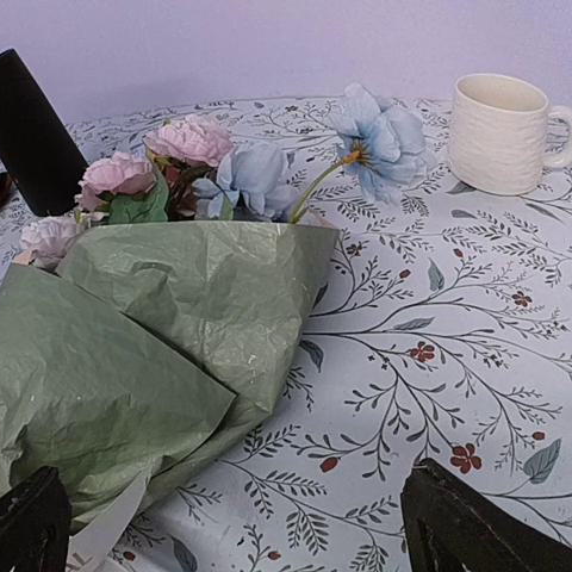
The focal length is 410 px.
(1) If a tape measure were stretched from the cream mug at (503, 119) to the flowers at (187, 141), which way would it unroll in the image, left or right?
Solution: Left
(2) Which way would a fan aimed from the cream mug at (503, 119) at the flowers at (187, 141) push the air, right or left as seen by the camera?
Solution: Left
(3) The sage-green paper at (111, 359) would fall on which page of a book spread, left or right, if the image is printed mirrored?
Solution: Right
